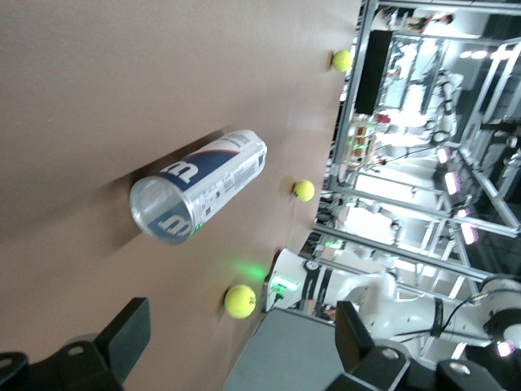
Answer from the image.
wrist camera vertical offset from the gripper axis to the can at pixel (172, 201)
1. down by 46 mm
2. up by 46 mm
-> 2
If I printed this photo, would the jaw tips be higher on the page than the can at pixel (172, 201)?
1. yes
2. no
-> 2
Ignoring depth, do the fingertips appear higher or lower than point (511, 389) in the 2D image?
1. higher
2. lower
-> 1
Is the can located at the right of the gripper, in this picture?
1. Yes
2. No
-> 2
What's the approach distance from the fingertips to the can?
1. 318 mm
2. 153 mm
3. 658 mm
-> 2
